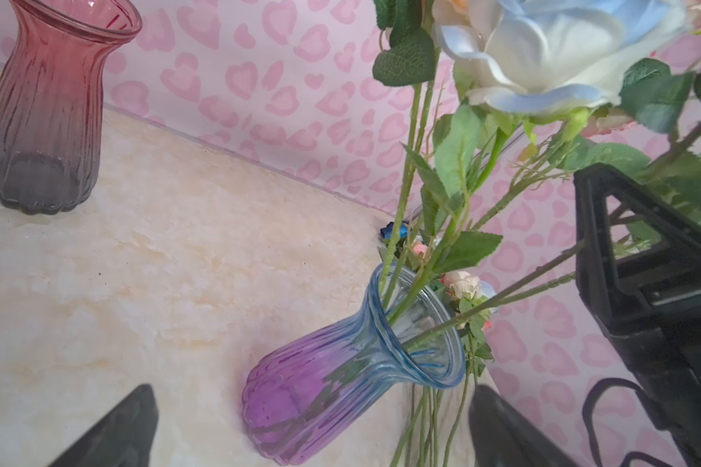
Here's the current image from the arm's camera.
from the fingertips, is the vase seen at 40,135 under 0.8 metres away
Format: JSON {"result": true}
